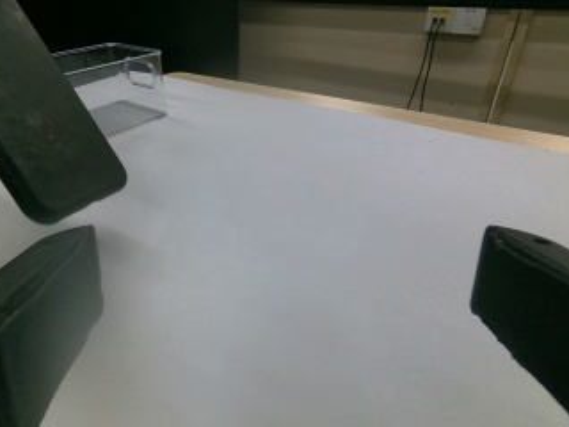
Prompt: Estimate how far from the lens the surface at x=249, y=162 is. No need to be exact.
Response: 35 cm

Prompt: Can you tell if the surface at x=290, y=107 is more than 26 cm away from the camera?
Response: Yes

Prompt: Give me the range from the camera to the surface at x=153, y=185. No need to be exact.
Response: 31 cm

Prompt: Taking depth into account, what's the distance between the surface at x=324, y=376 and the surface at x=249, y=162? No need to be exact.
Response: 22 cm

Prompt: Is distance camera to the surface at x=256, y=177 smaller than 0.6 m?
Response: Yes

